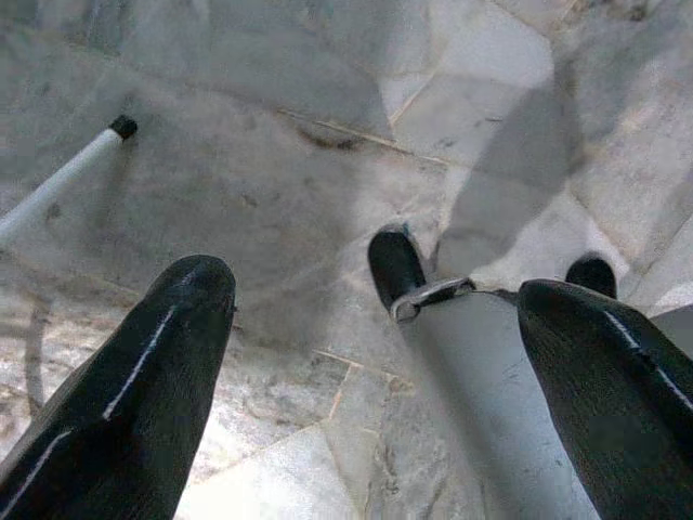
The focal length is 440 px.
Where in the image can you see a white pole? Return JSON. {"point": [61, 179]}
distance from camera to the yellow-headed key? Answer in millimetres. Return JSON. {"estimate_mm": null}
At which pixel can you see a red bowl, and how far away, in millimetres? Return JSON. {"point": null, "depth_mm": null}
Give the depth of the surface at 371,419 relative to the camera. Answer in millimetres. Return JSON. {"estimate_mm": 634}
